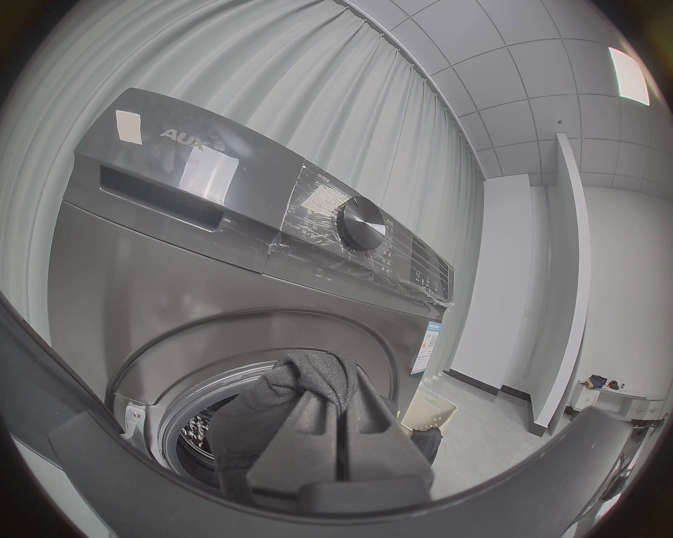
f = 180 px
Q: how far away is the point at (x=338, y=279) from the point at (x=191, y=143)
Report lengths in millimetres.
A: 187
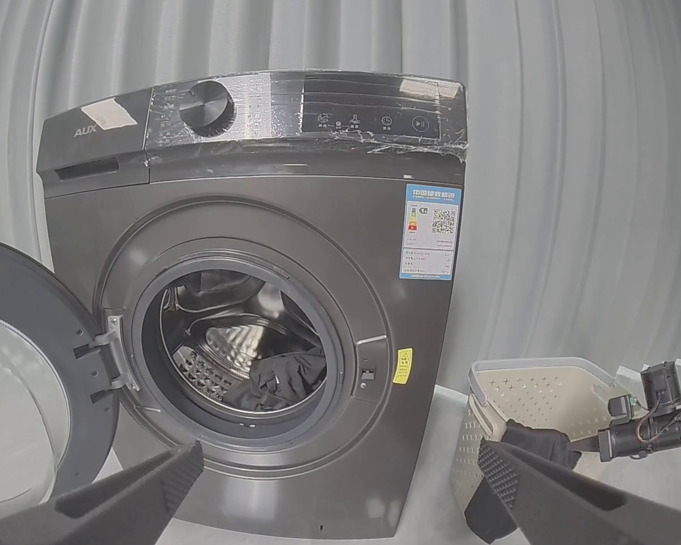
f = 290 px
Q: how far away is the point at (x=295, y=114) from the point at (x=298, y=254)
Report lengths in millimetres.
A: 161
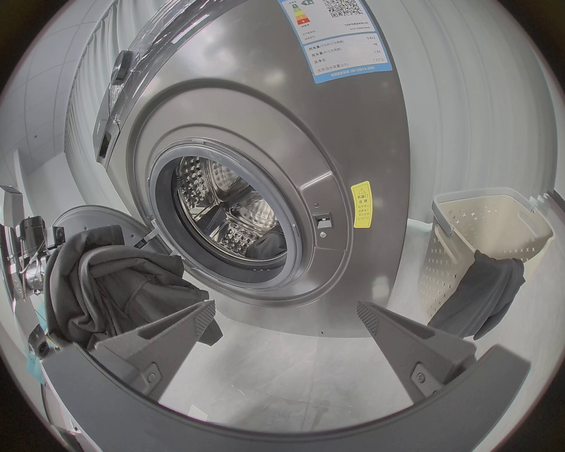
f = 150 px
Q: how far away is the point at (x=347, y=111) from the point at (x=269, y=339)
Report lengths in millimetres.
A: 657
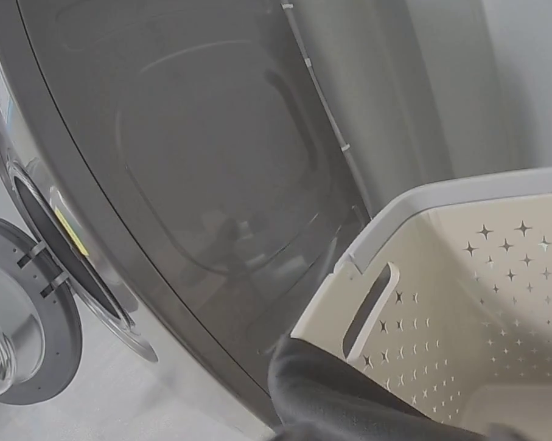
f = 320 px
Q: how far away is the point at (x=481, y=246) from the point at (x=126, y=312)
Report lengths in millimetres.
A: 446
